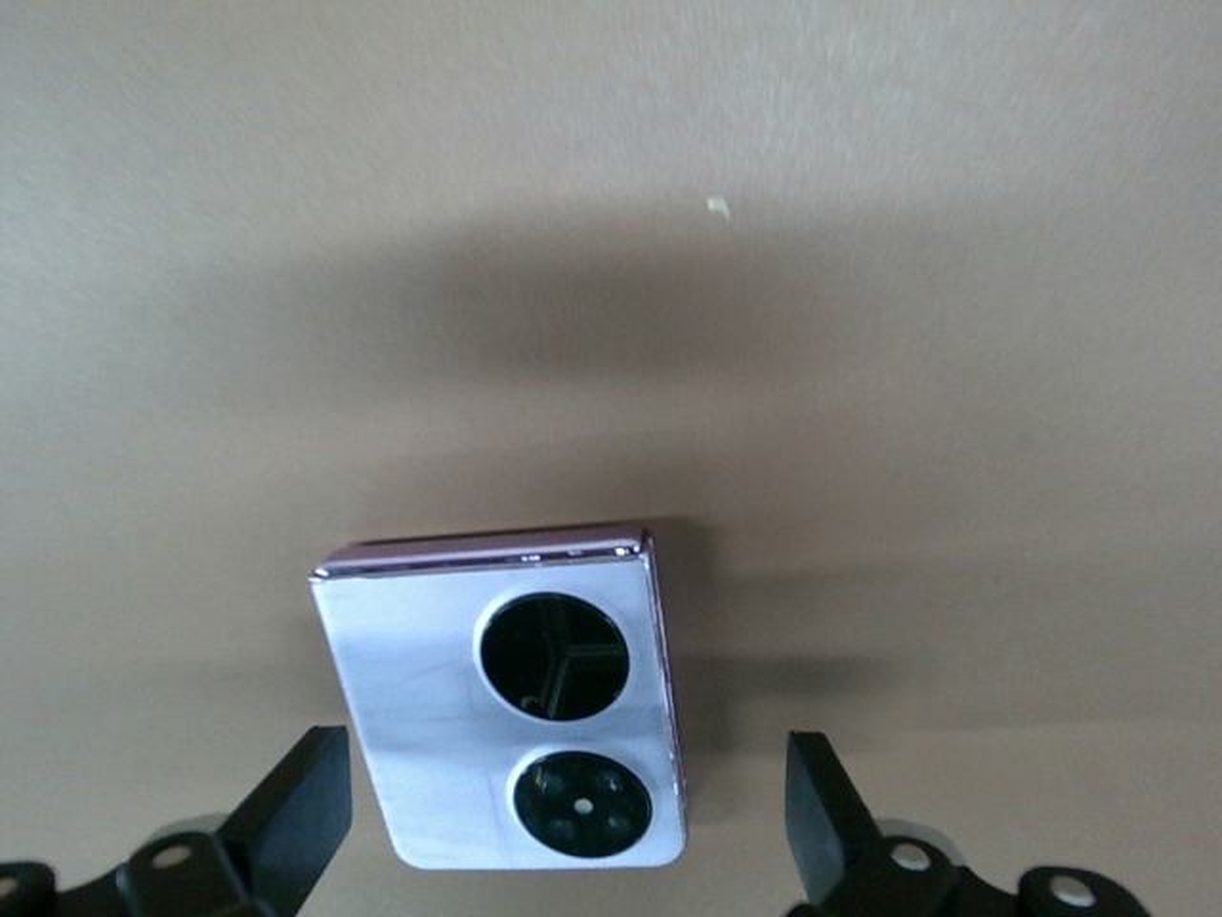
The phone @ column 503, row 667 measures 0.07 m across.
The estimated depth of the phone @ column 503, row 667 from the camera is 0.15 m.
